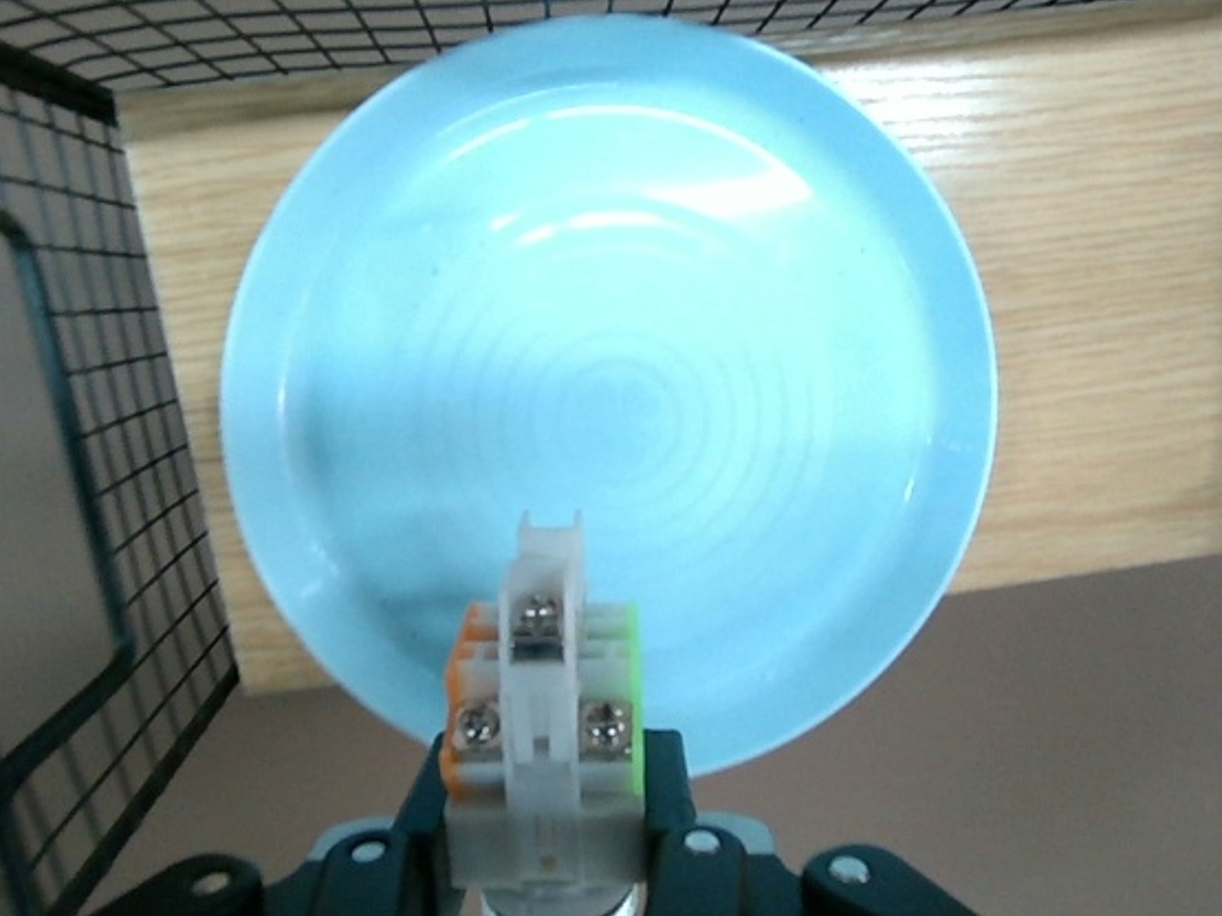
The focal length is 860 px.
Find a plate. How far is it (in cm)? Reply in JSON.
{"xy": [608, 267], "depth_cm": 21.8}
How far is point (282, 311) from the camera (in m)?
0.197
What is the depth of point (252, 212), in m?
0.214
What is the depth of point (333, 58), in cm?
20.5
